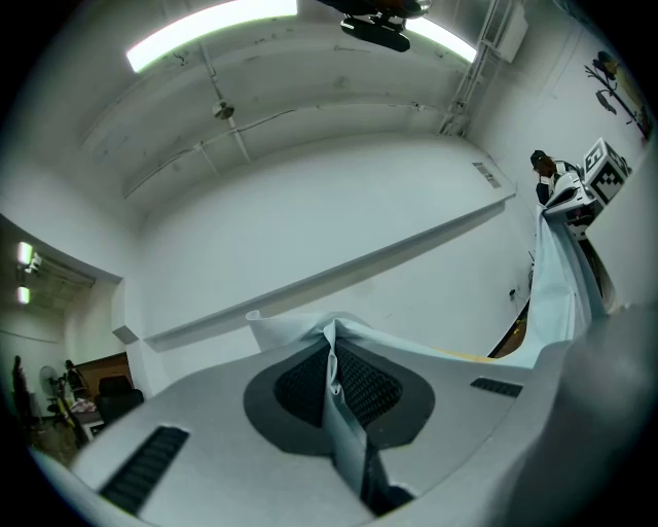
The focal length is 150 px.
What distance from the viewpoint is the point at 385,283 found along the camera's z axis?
3.921 feet

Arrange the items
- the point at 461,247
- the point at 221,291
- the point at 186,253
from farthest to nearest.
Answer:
1. the point at 461,247
2. the point at 186,253
3. the point at 221,291

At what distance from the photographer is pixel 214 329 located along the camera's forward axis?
41.36 inches

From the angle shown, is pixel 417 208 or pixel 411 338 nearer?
pixel 411 338

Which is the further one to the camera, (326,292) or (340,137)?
(340,137)

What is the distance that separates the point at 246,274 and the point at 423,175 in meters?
2.008

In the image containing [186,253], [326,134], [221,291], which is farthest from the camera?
[326,134]

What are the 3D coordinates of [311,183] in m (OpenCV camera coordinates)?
(-0.177, -0.744, 1.361)

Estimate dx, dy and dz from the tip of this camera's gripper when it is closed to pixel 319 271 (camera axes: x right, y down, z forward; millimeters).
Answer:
(-82, 6, 962)

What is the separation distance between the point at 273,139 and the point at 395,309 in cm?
210.0

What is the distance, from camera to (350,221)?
121.2cm

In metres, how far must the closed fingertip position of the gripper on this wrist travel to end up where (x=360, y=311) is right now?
1.084

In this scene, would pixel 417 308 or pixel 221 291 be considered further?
pixel 417 308

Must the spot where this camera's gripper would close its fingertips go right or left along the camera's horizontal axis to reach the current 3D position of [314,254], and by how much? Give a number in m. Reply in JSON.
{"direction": "left", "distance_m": 0.122}

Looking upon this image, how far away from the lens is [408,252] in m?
1.284

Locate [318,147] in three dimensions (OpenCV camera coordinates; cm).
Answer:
(-13.8, -135.6, 158.1)

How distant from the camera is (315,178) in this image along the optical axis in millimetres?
1385

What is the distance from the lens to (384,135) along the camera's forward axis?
68.26 inches

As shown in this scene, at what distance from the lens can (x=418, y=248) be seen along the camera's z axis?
4.259 ft

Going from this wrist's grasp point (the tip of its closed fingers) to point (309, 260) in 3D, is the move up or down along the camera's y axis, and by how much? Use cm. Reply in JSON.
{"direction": "up", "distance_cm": 6.6}

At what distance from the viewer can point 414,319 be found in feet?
3.590

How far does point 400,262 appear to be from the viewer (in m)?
1.252

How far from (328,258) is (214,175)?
5.659ft

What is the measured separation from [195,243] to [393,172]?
6.769 ft

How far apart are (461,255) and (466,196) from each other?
77.1cm

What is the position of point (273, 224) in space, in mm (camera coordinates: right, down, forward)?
(-454, -308, 1202)

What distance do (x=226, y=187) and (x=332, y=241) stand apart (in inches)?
51.13
